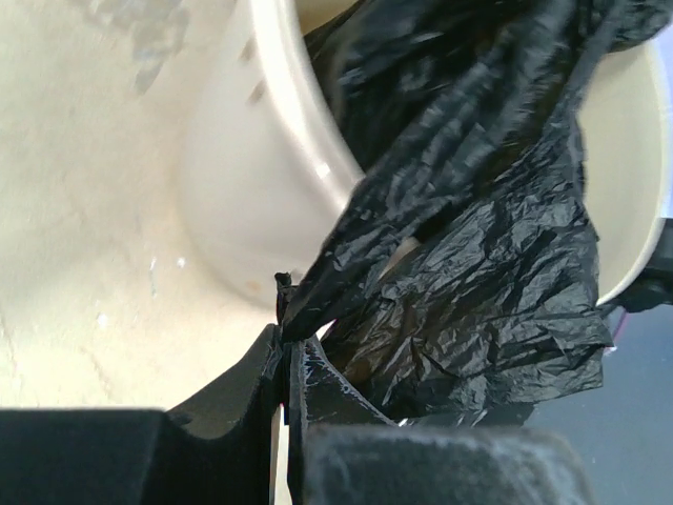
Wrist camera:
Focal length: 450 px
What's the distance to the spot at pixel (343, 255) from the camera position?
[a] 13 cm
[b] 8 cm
a
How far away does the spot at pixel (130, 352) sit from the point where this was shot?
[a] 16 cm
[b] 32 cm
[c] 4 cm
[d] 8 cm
b
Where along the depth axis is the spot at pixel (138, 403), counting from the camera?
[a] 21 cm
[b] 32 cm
b
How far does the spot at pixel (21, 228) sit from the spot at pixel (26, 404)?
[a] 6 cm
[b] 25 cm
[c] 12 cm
c
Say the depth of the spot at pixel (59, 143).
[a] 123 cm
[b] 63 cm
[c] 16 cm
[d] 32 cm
d
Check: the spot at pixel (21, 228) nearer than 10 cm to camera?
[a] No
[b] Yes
a
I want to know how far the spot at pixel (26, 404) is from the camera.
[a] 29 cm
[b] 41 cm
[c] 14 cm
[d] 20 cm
a
